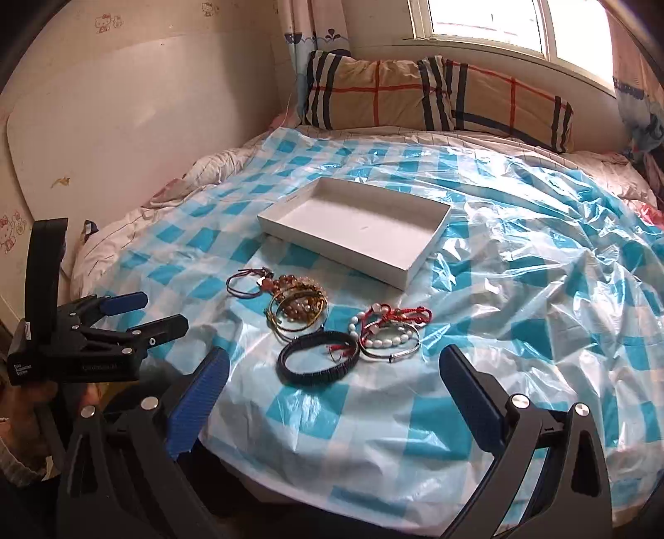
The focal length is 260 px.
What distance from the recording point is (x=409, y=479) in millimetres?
135

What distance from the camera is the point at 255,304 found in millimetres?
301

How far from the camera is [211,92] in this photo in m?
0.78

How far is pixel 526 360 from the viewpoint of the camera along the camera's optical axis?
18.8 cm

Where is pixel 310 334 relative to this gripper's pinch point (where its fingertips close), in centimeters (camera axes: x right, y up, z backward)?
(-2.6, -2.3, -13.4)

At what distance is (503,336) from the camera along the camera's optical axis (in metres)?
0.22

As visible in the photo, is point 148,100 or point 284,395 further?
point 148,100

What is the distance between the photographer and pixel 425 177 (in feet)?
1.76

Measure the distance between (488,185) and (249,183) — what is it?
0.61 meters

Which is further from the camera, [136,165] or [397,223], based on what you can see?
[136,165]

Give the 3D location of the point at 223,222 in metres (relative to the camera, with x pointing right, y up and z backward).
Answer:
(-0.227, 0.115, -0.484)

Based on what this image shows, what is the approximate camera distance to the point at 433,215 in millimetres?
397

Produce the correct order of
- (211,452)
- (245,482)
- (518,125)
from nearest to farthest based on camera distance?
(245,482) → (211,452) → (518,125)

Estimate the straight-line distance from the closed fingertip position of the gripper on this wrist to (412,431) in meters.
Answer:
0.11

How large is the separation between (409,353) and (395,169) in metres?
0.53

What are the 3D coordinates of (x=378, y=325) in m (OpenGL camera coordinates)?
(0.048, -0.050, -0.265)

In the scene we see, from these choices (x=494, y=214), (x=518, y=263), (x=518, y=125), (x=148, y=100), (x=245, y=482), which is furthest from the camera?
(x=518, y=125)

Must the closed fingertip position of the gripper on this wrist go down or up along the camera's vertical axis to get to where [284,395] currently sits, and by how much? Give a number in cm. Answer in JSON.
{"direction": "down", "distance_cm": 6.0}

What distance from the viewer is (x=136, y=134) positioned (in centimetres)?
56.3

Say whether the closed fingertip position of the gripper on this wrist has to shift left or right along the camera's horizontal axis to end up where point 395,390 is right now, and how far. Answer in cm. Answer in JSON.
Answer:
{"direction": "right", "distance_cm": 5.1}

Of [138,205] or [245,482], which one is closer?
[245,482]

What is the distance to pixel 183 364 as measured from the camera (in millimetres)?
241

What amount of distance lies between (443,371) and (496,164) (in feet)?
2.31

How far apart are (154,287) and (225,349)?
0.730 feet

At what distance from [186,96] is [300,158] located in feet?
1.89

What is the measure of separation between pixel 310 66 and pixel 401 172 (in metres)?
0.76

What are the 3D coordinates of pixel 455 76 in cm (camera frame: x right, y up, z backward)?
(48.3, 80.0, -68.5)
